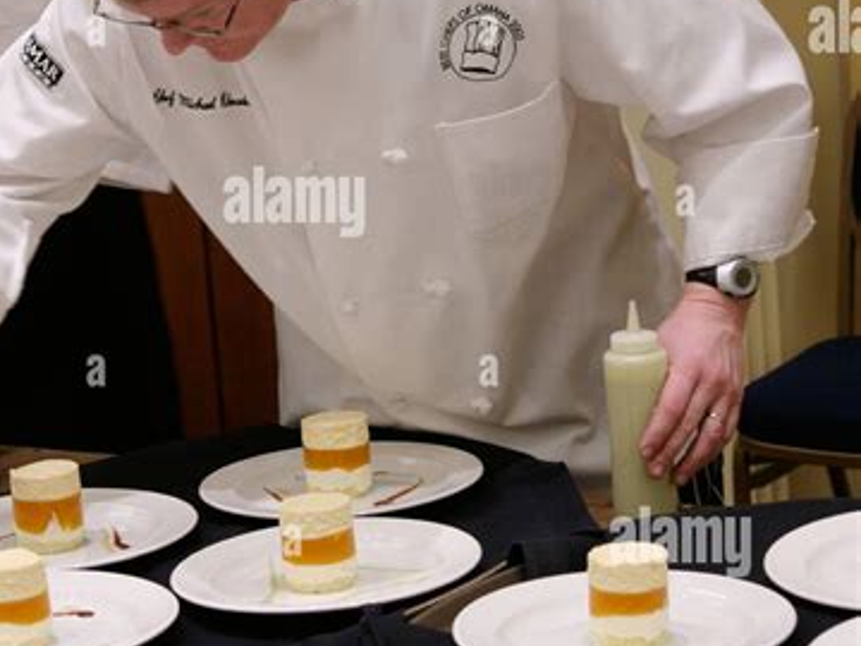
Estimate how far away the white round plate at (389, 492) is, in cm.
220.9
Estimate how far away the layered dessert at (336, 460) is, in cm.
216.0
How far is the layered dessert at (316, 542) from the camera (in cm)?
190.6
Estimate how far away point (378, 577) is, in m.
1.960
